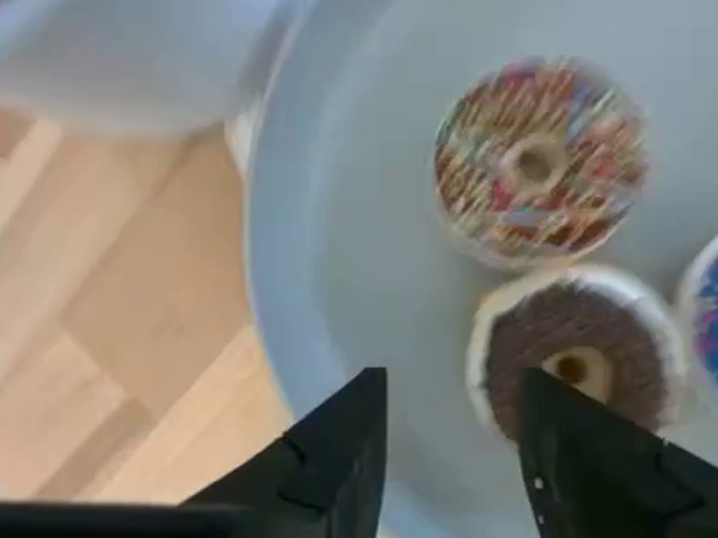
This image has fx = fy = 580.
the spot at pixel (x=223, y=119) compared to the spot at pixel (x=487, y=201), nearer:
spot at pixel (x=487, y=201)
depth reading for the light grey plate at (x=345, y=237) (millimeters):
157
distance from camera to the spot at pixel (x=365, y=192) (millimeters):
156
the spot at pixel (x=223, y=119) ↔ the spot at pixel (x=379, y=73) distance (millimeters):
47
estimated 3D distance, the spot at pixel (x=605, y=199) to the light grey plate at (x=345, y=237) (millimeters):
66
